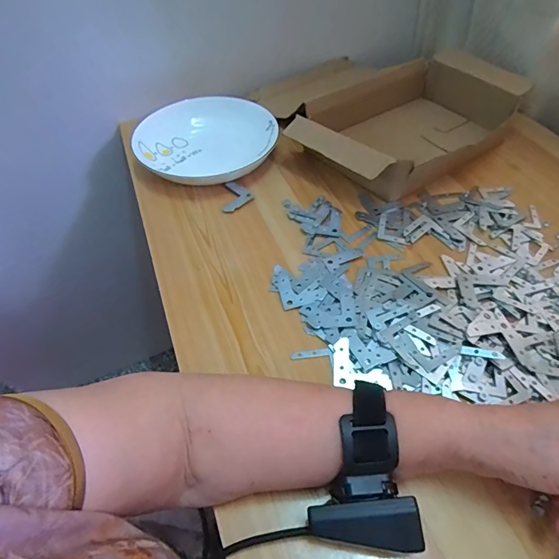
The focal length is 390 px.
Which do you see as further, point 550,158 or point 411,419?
point 550,158

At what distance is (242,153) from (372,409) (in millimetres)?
465

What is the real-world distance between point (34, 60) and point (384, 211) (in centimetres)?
39.1

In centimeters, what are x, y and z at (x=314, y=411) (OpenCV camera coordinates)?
(2.3, 8.7, 25.5)

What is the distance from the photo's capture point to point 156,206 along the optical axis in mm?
532

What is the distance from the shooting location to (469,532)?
268mm

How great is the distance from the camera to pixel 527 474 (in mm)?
230

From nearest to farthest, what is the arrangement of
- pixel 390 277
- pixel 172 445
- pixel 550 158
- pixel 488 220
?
1. pixel 172 445
2. pixel 390 277
3. pixel 488 220
4. pixel 550 158

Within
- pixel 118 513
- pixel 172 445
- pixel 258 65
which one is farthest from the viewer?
pixel 258 65

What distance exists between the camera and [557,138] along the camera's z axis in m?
0.581

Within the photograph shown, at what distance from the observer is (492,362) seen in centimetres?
33.8

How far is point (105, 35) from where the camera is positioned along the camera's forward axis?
38.8cm

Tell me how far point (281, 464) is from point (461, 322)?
22.1 centimetres

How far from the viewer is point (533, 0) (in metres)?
0.564

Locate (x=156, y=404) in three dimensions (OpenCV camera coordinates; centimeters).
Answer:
(-7.7, 7.8, 24.0)

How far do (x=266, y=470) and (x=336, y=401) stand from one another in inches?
2.51

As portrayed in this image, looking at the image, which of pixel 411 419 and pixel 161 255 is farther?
pixel 161 255

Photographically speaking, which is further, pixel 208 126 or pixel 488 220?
pixel 208 126

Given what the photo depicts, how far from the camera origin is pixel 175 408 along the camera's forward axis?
25.0cm

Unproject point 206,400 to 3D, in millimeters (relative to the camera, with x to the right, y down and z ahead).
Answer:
(-49, 81, 260)

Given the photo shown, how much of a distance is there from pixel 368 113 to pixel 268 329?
0.454 meters

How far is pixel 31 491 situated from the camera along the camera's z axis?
16.6 cm

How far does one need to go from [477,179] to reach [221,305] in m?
0.390
